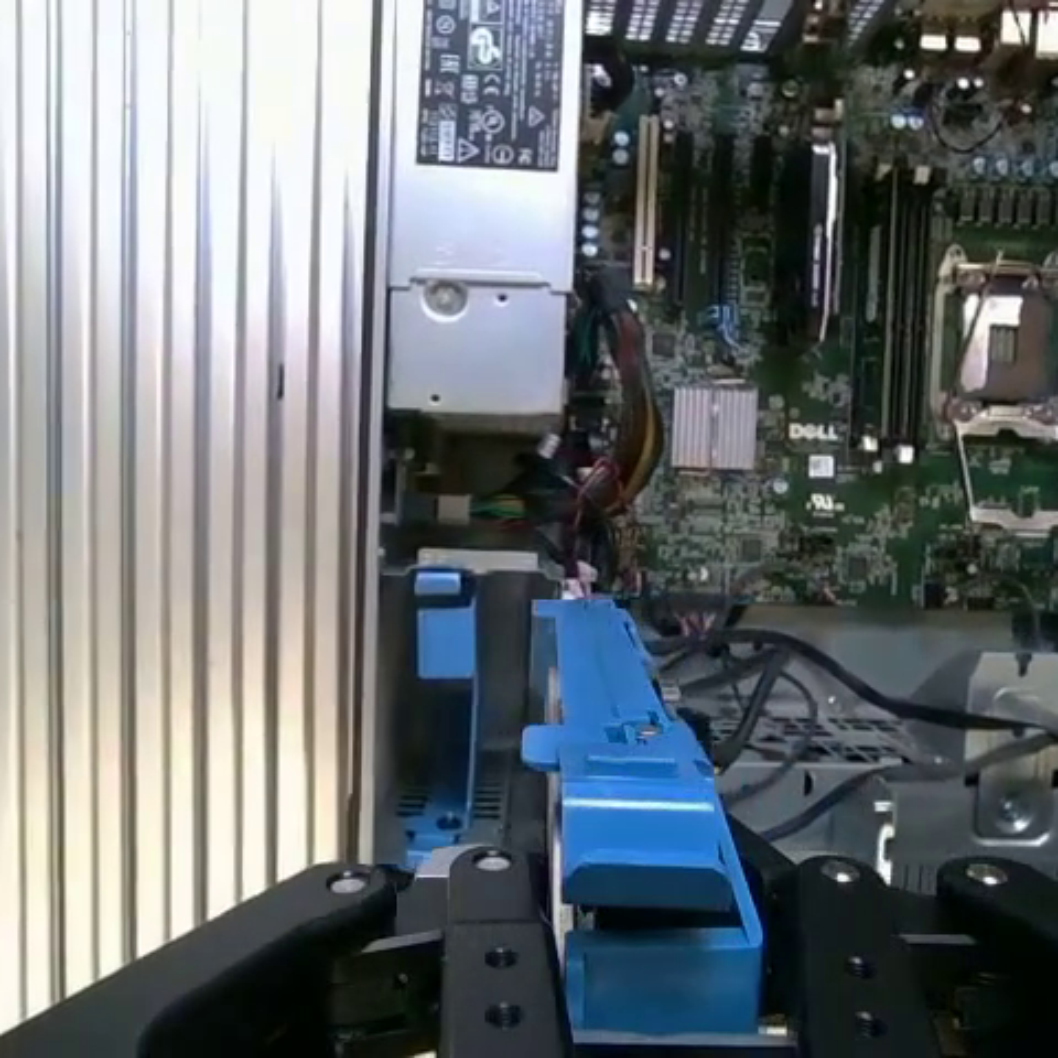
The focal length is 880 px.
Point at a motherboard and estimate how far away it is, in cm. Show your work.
Pixel: (898, 258)
Opposite edges: (865, 603), (882, 50)
Span in the image = sqrt((882 - 865)^2 + (603 - 50)^2) = 553 px
Real span ≈ 29.6 cm
Depth = focal length * real span / span in the image = 880 * 29.6 / 553 = 47.1 cm
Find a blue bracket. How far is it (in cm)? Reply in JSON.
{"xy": [649, 843], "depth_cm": 11.3}
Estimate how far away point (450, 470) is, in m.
0.38
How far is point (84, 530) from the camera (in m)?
0.49
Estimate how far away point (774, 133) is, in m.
0.46
